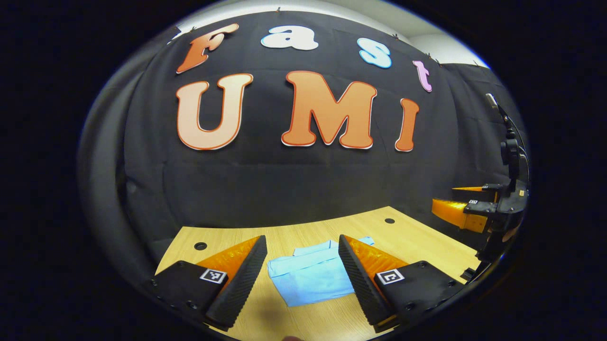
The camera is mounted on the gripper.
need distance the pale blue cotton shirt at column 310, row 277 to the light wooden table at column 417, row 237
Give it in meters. Approximately 0.490 m.
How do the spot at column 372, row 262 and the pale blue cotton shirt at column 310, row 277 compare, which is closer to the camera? The spot at column 372, row 262.
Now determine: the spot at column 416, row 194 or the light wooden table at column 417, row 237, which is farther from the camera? The spot at column 416, row 194.
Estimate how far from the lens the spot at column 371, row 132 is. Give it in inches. Approximately 21.5 in.
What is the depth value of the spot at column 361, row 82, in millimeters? Approximately 454 mm.
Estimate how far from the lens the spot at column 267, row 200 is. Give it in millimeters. Approximately 556 mm.
